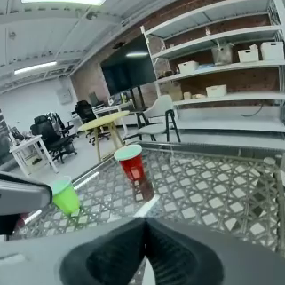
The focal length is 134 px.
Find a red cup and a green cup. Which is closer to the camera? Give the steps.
Red cup: pixel (128, 162), depth ≈ 32.8 cm
Green cup: pixel (65, 196), depth ≈ 27.0 cm
Depths: 27.0 < 32.8
Answer: green cup
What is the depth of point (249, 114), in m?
1.987
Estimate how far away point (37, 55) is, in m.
2.664
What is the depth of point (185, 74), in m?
1.840
